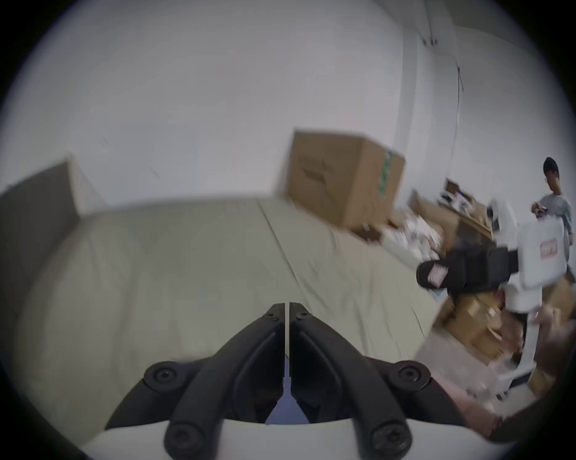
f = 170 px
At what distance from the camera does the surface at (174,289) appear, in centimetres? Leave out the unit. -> 38.6
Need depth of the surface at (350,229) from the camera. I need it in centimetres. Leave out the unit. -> 95.2
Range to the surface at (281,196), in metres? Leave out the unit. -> 1.292
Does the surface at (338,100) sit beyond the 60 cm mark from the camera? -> yep
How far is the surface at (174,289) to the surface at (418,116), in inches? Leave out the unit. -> 116.7
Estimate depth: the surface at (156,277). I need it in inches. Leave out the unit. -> 15.8
